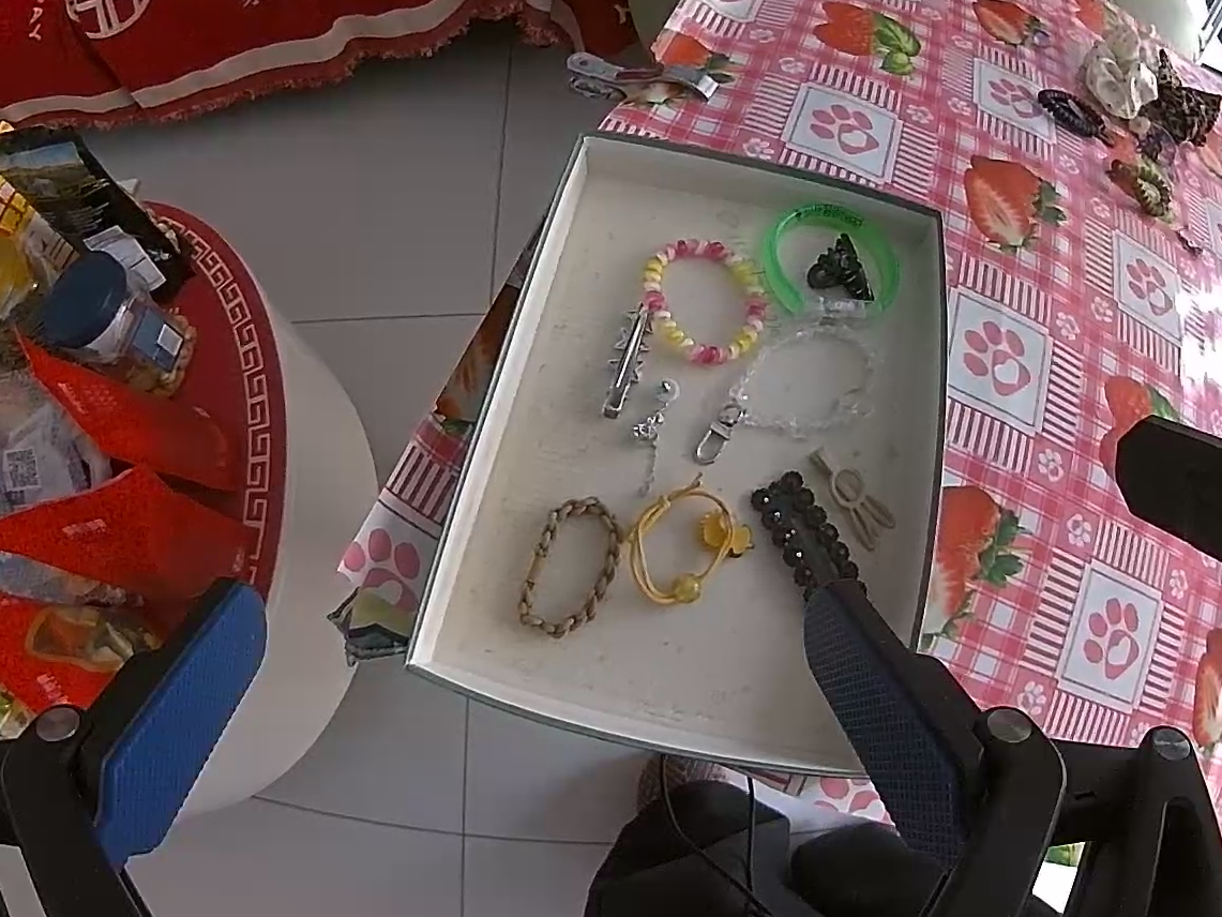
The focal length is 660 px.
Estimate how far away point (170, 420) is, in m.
0.49
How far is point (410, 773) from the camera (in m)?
0.76
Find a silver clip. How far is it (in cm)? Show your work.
Position in the image: (732, 414)
Endpoints: (699, 464), (737, 403)
Apparent size = sqrt((737 - 699)^2 + (464 - 403)^2) = 72 px
Actual size: about 3.5 cm
Depth = focal length * actual size / apparent size = 660 * 3.5 / 72 = 32.1 cm
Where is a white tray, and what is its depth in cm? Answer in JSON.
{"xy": [714, 680], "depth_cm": 26.6}
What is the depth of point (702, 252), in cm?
34.0
